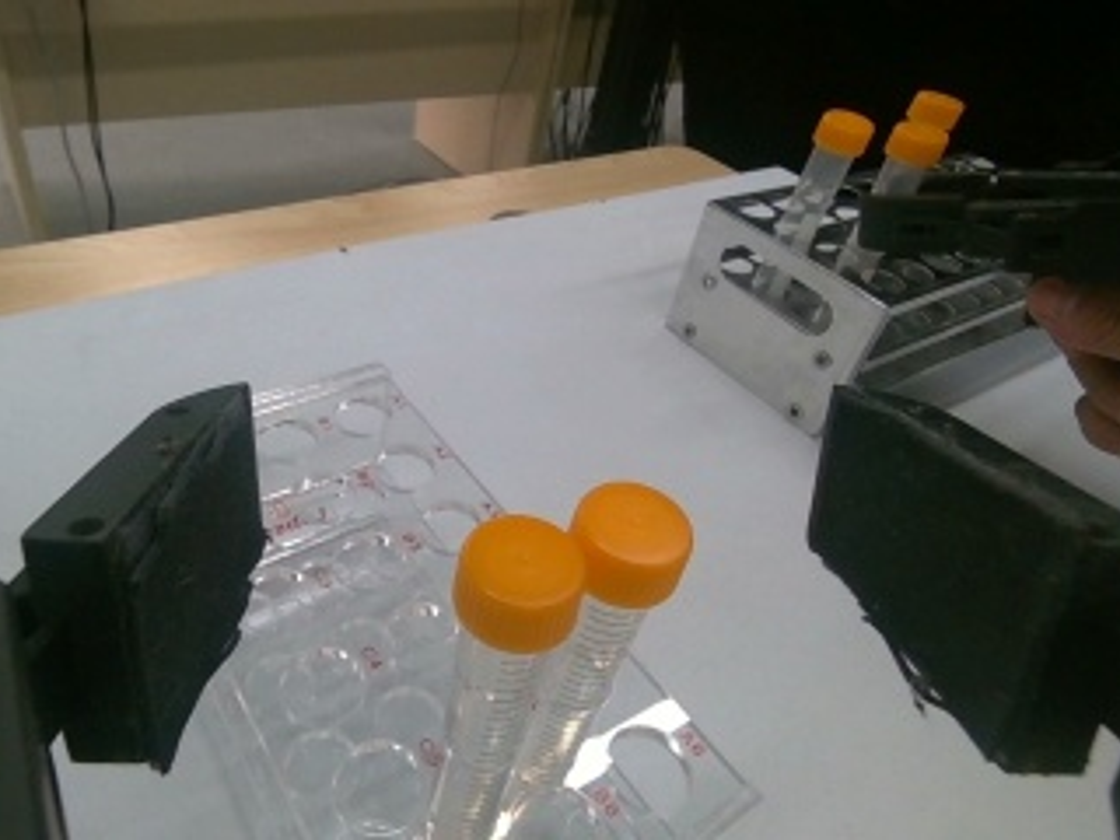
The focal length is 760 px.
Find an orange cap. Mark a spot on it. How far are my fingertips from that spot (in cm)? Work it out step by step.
Where the fingertips would meet: at (525, 433), depth ≈ 11.2 cm
Orange cap: at (631, 523), depth ≈ 13.1 cm
Forward = object depth − fingertip depth = 13.1 − 11.2 = 1.9 cm
Right of the fingertips ≈ 2.0 cm
Down from the fingertips ≈ 1.6 cm
Distance = √(forward² + right² + down²) = √(1.9² + 2.0² + 1.6²) = 3.2 cm
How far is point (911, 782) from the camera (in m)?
0.230
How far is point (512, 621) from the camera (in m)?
0.117
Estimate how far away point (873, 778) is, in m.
0.229
